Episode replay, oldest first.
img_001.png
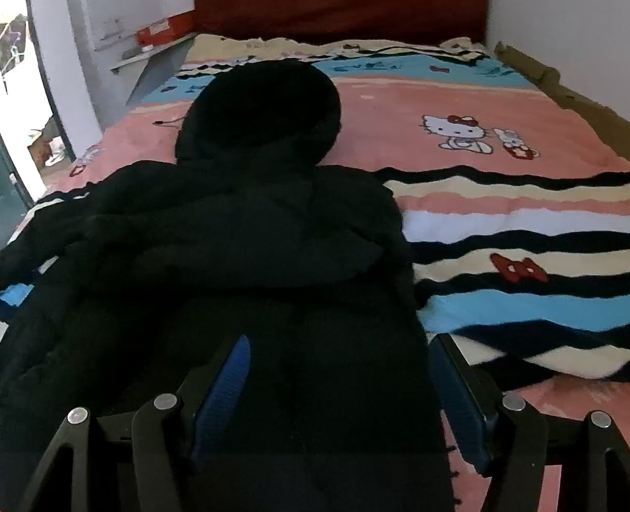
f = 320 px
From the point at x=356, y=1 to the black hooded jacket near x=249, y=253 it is 150cm.
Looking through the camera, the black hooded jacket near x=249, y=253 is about 32cm away.
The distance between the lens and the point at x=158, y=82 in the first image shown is 135cm.
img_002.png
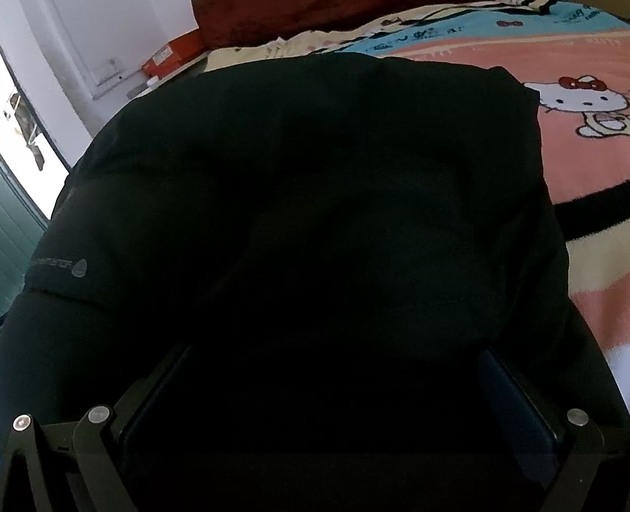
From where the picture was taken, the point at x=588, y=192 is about 18cm away.
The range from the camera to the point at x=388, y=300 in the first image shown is 29cm.
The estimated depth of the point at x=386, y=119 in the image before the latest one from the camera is 69cm.
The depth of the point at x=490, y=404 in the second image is 9cm.
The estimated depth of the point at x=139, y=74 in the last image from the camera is 116cm.
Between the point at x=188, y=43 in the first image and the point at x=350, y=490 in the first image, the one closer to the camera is the point at x=350, y=490 in the first image.
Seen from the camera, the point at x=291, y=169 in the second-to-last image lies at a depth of 48cm.
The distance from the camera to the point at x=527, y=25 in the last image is 53cm.
